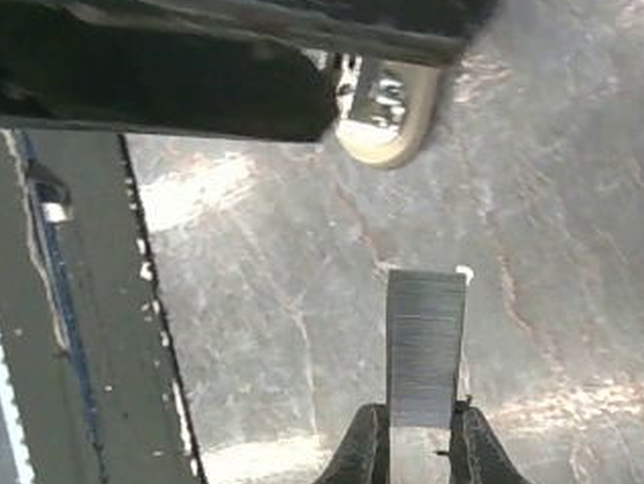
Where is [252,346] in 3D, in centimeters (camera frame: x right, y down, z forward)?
(-2.9, 4.5, 34.4)

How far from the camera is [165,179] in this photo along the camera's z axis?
369 mm

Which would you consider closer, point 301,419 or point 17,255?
point 301,419

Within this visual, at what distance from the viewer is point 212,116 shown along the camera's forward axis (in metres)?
0.160

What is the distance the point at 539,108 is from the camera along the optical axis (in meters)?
0.268

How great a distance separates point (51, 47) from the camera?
0.152m

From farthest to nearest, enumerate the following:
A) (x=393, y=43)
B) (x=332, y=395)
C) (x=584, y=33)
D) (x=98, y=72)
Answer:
(x=332, y=395) → (x=584, y=33) → (x=98, y=72) → (x=393, y=43)

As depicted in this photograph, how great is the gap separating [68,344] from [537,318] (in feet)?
0.791

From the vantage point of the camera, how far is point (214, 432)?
0.358 m

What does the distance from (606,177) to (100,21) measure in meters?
0.167

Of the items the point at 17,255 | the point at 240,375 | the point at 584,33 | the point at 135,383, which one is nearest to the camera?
the point at 584,33

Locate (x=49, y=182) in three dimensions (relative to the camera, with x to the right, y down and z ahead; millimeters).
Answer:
(-129, -27, 409)

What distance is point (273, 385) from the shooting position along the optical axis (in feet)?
1.109

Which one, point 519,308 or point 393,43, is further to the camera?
point 519,308

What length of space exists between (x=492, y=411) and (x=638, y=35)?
0.136m

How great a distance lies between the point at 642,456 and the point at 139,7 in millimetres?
221

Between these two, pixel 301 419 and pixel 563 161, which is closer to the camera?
pixel 563 161

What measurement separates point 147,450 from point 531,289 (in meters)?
0.207

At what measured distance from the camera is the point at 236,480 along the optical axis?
352 millimetres

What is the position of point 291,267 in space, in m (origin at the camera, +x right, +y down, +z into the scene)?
(-0.012, 0.011, 0.330)

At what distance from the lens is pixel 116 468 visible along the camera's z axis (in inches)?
15.42

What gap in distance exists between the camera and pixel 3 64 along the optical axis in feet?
0.489
